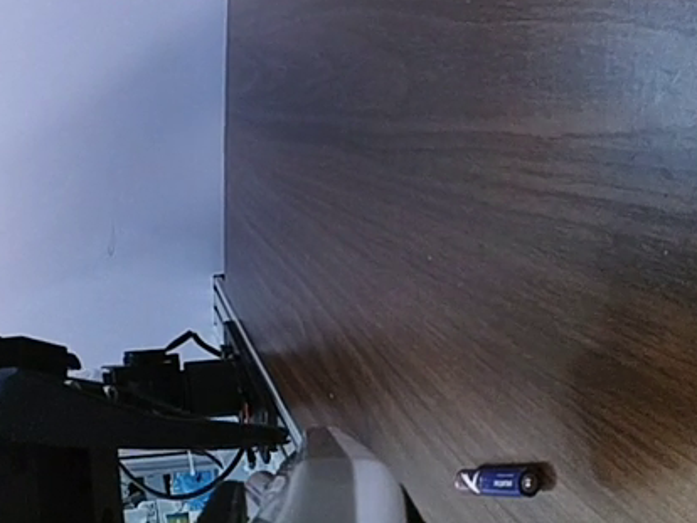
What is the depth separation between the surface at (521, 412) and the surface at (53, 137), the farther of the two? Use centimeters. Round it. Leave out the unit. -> 43
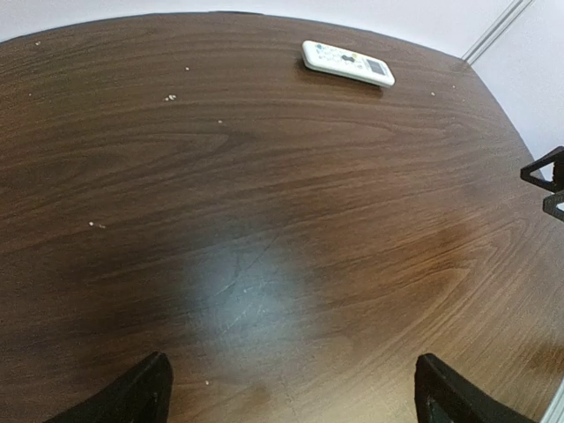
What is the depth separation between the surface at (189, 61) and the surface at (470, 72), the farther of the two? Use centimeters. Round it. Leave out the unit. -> 31
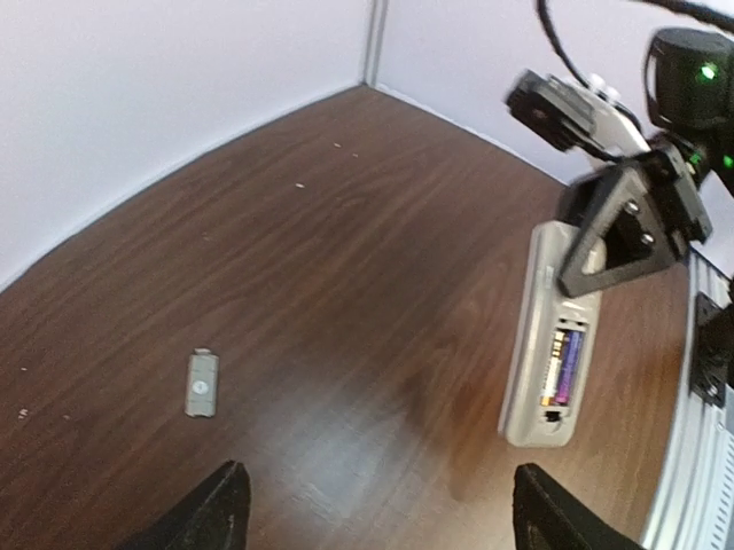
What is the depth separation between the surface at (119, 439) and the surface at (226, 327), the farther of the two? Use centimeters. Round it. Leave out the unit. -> 8
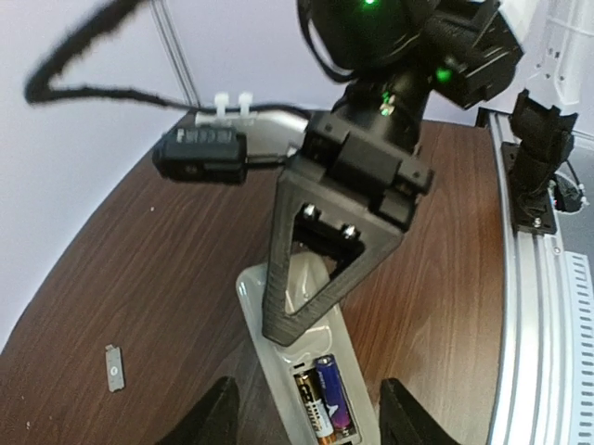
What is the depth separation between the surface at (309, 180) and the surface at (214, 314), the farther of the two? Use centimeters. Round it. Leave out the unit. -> 21
